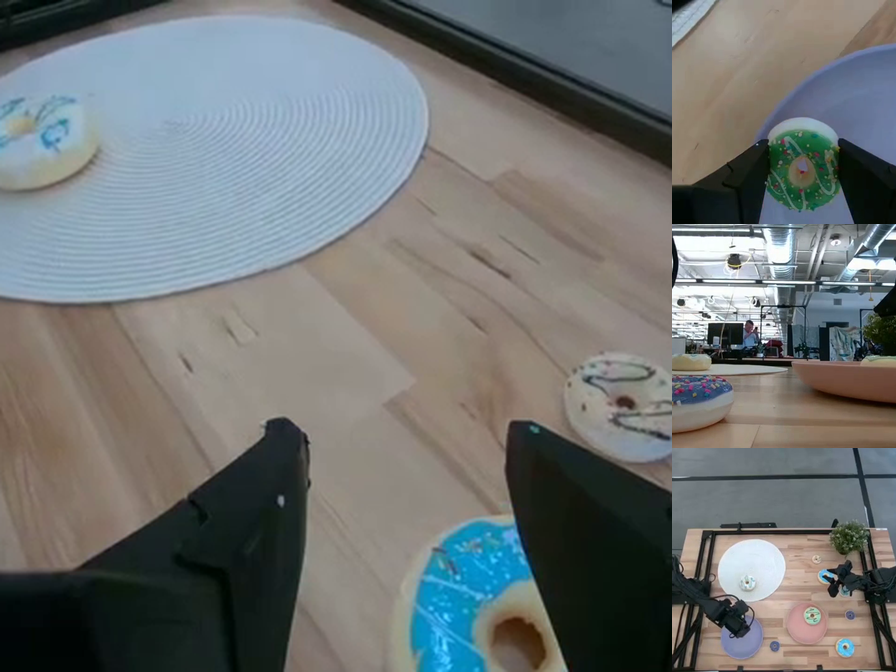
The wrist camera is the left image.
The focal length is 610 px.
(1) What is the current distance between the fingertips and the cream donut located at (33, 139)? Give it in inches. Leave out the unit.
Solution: 14.8
